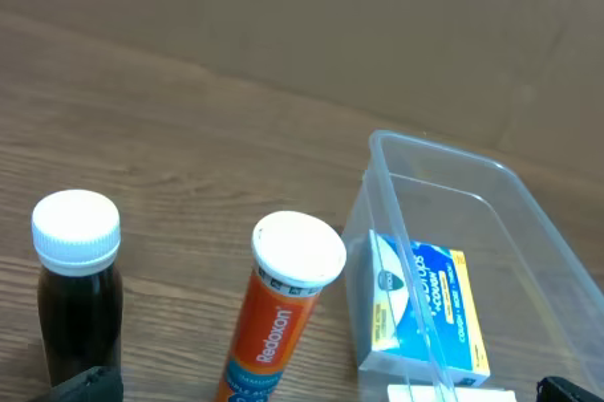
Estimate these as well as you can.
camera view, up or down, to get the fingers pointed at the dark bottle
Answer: up
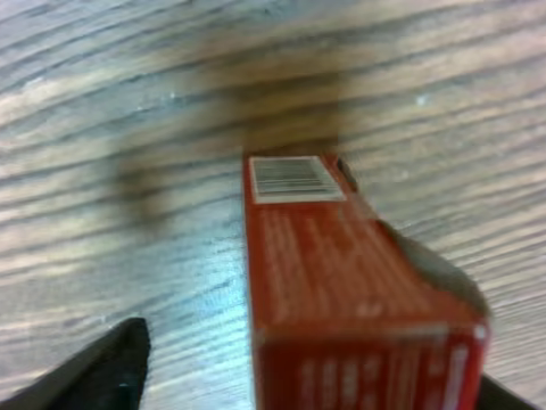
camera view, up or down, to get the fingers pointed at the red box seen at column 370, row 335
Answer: up
